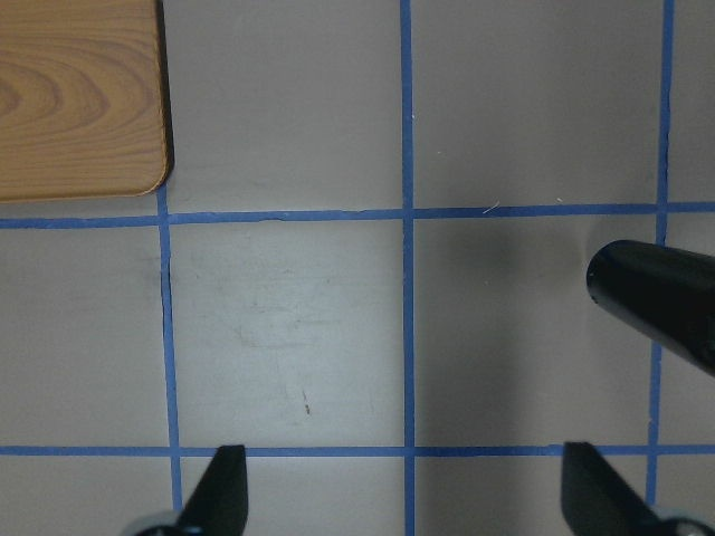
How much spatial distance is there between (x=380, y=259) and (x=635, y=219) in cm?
24.5

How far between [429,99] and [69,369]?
1.477ft

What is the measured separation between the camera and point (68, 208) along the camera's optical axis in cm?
51.3

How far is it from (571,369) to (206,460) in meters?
0.380

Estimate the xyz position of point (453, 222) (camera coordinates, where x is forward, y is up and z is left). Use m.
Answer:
(0.499, 0.043, -0.087)

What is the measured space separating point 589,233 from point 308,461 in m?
0.358

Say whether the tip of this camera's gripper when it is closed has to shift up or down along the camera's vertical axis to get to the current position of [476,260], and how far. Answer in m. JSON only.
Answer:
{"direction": "up", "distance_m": 0.065}

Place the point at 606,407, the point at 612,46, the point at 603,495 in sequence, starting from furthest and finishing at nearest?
1. the point at 606,407
2. the point at 612,46
3. the point at 603,495

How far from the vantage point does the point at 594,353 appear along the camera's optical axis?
0.505 meters

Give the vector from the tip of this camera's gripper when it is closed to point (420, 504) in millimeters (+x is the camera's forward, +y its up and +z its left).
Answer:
(366, -183, -47)

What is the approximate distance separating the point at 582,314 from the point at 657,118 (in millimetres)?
196

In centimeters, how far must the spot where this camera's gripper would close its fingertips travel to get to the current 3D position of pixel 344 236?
35.6

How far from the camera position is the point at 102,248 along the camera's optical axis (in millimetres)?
515

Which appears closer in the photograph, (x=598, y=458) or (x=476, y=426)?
(x=598, y=458)

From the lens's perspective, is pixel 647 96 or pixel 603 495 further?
pixel 647 96

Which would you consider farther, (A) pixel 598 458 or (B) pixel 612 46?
(B) pixel 612 46

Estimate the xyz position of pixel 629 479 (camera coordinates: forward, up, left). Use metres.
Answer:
(0.515, -0.213, -0.267)

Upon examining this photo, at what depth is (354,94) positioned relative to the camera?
1.612 feet

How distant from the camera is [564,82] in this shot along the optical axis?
483 mm

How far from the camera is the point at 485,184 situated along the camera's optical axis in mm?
494

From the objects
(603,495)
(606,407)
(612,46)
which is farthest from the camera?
(606,407)

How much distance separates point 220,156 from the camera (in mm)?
502

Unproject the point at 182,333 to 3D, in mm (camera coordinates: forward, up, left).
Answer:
(520, -67, 181)

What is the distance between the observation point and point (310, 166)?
1.639 feet

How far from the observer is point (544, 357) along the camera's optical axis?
1.664ft

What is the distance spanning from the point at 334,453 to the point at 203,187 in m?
0.297

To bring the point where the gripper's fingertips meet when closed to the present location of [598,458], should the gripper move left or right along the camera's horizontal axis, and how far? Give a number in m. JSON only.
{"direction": "right", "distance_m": 0.049}
